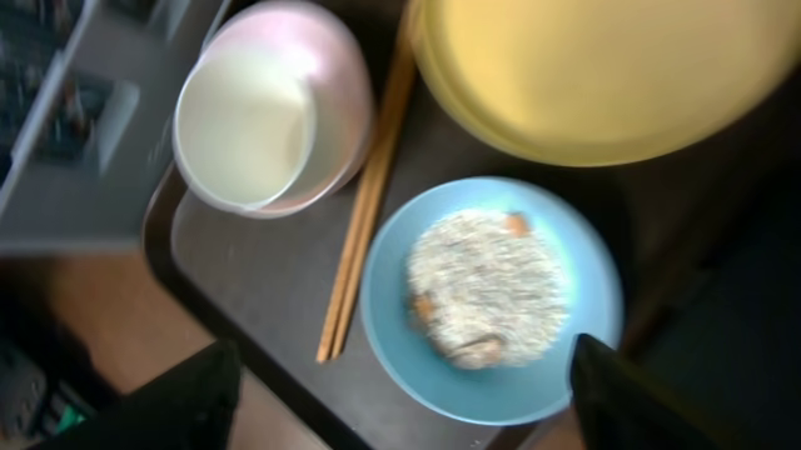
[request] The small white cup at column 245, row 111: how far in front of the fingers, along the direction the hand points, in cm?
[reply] About 12.8 cm.
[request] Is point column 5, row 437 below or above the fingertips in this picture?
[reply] In the picture, point column 5, row 437 is below the fingertips.
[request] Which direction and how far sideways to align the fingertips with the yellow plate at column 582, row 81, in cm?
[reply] Looks like 10.2 cm to the right.
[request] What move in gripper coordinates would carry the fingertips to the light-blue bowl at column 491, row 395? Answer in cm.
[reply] The hand-frame displacement from the fingertips to the light-blue bowl at column 491, row 395 is 5.3 cm to the right, 11.3 cm down and 9.6 cm forward.
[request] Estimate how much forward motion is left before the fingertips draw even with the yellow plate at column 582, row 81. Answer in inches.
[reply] I'd say 6.5 in.
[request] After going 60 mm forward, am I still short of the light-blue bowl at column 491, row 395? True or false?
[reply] true
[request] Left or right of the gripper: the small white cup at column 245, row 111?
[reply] Hmm, left.
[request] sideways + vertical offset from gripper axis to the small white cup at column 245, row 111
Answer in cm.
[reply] To center the small white cup at column 245, row 111 on the tool axis, the gripper moves 7.4 cm to the left and 3.9 cm up.
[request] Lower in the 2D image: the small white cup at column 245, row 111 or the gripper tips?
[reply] The gripper tips are lower in the 2D image.
